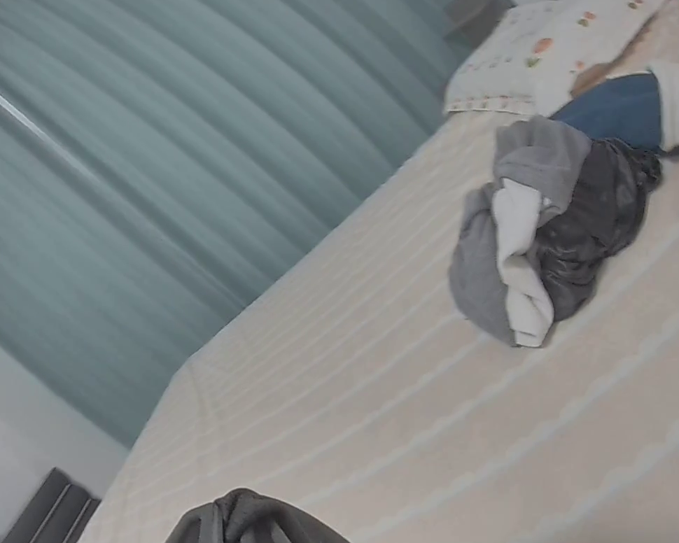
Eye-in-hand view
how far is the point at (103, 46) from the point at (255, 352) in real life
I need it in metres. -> 1.55 m or so.
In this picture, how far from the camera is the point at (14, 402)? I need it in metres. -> About 1.67 m.
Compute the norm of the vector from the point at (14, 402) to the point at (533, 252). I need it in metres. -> Just about 2.82 m.
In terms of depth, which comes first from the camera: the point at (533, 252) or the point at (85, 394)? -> The point at (533, 252) is nearer the lens.
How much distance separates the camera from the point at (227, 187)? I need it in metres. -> The point at (227, 187) sits about 1.61 m away.
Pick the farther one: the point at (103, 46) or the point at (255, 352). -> The point at (103, 46) is farther.
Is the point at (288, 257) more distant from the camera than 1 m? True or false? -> True
